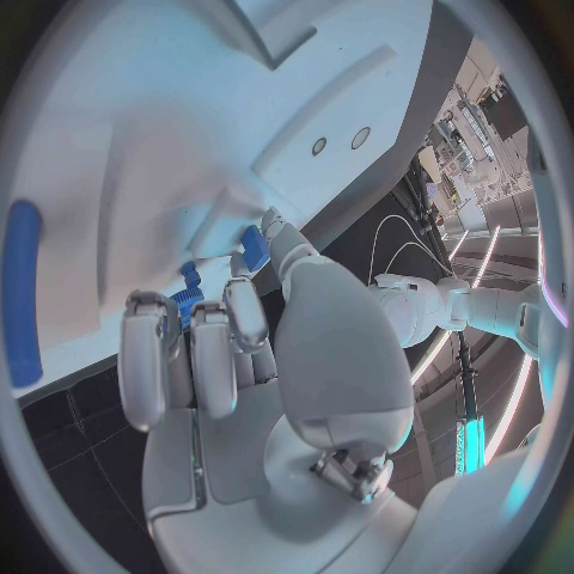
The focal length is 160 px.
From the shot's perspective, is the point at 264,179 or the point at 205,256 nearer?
the point at 264,179

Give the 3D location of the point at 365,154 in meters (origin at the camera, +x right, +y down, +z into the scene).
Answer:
(0.092, -0.117, 0.141)

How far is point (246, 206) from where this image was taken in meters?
0.109

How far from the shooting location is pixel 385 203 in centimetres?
56.6

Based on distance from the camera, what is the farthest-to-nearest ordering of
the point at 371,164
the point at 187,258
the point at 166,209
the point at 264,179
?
the point at 371,164 → the point at 187,258 → the point at 264,179 → the point at 166,209

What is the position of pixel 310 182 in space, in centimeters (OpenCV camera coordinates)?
(2.5, -7.3, 12.9)

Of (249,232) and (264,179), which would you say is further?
(249,232)

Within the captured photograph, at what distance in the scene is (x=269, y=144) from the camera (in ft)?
0.259

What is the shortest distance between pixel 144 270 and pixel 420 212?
81.2 cm

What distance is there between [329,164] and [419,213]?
66.7 cm

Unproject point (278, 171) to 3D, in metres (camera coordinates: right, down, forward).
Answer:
(-0.002, -0.059, 0.094)

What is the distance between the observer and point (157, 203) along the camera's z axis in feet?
0.200

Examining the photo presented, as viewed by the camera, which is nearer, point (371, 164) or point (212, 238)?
point (212, 238)

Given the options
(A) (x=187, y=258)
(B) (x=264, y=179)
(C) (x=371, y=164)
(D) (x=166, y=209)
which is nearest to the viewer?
(D) (x=166, y=209)

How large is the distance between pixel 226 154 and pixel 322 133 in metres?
0.060

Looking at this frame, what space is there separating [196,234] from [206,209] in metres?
0.019

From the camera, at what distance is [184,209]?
0.078 metres

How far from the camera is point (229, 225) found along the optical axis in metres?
0.111

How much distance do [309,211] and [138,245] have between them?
0.554 ft

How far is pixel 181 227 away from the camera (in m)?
0.086

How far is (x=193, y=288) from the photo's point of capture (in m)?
0.125

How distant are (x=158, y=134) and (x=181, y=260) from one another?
8.5cm

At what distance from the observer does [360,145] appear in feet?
0.376
